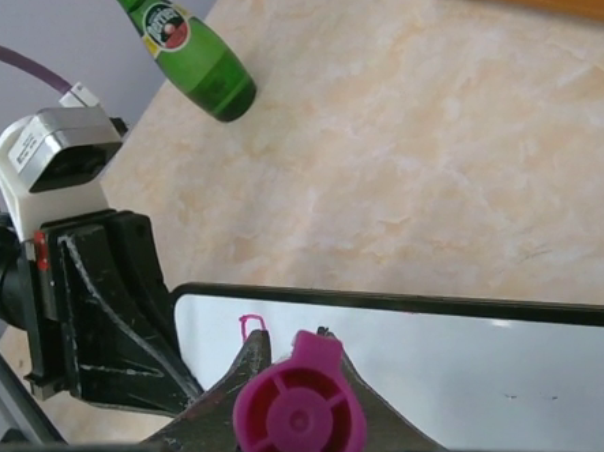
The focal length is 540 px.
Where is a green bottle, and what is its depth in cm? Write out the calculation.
Pixel: (195, 60)
Endpoints: (152, 57), (193, 16)
Size in pixels = sqrt((193 - 152)^2 + (57 - 16)^2) = 58 px
Actual size: about 5.5 cm
Distance from the camera = focal length * actual size / size in pixels = 540 * 5.5 / 58 = 51.2 cm
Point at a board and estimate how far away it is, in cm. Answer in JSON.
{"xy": [490, 384], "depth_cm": 18.2}
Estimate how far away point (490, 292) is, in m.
0.339
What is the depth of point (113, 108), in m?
0.736
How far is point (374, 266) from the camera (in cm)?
39.8
